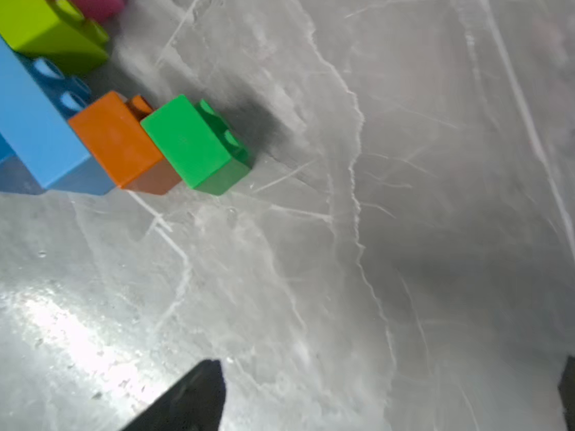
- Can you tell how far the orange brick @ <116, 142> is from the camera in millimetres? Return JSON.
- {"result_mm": 153}
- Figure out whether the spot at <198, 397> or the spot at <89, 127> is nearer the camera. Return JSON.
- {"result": "spot at <198, 397>"}
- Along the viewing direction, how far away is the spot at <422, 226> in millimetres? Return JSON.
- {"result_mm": 167}
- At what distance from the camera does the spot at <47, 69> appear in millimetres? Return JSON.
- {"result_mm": 165}
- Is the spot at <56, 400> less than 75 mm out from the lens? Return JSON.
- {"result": false}
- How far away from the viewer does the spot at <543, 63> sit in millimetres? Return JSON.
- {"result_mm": 160}
